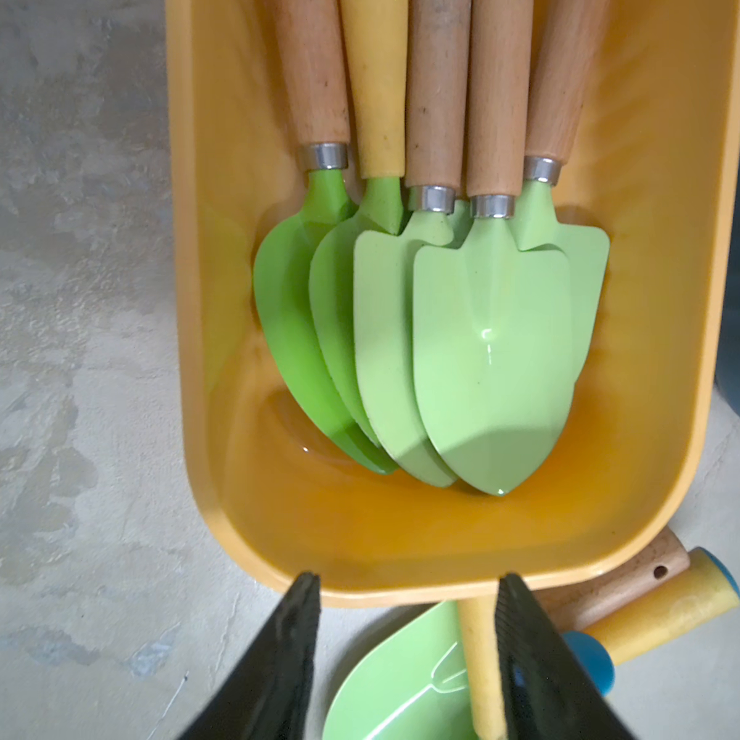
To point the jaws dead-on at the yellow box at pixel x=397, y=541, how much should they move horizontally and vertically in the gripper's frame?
The gripper should go 0.3 inches left and 1.3 inches down.
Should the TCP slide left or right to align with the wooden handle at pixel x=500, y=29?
For the wooden handle at pixel x=500, y=29, it's right.
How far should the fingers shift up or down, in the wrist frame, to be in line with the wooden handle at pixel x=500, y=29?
Move 4.7 inches up.
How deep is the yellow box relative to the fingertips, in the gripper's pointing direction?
1.7 inches from the fingertips.
